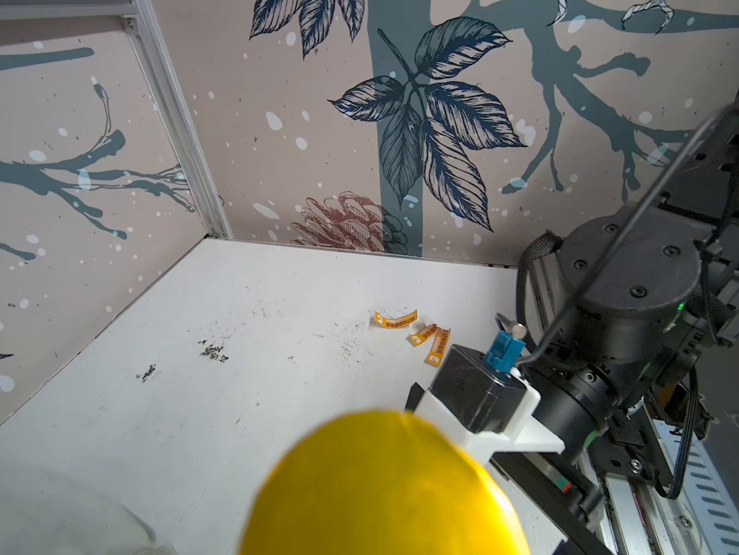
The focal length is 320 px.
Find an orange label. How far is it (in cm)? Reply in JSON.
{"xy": [389, 323], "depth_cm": 52.2}
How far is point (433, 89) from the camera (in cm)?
51.0
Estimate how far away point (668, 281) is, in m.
0.154
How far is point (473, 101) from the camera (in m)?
0.509
